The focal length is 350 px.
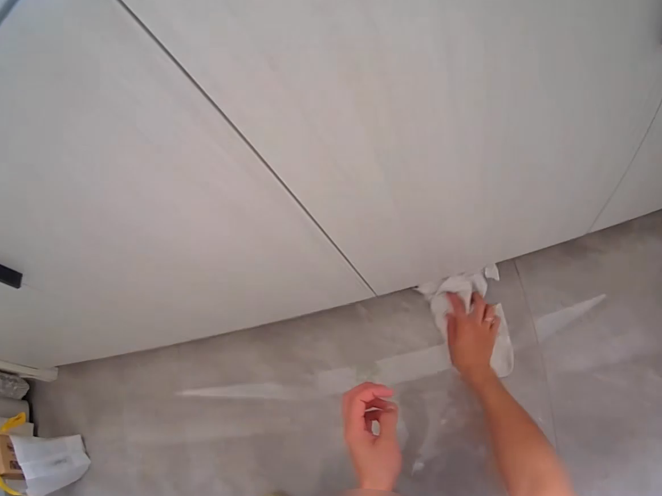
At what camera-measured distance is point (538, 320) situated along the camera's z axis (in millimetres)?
553

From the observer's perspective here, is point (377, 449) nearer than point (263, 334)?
Yes

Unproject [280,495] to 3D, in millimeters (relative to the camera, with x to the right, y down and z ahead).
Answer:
(-97, 491, 568)

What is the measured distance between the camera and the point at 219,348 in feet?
2.40

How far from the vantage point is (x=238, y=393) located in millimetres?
688

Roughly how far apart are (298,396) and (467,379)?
330 mm

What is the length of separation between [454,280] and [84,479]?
1249mm

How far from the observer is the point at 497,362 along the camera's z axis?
1.748 feet

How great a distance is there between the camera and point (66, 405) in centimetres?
87.0

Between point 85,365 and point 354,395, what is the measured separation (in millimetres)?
977

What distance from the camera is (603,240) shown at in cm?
53.2

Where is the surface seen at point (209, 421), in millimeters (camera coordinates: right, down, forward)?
(-272, 389, 687)

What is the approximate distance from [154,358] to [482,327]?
0.76 meters

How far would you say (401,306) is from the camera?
65.8 centimetres

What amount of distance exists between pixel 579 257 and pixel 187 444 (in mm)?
942

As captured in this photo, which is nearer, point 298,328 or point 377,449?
point 377,449

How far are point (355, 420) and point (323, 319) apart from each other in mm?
343

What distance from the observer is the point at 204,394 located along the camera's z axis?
0.71m

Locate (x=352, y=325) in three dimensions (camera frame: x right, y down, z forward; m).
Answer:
(0.042, 0.150, 0.670)

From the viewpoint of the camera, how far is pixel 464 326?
22.24 inches
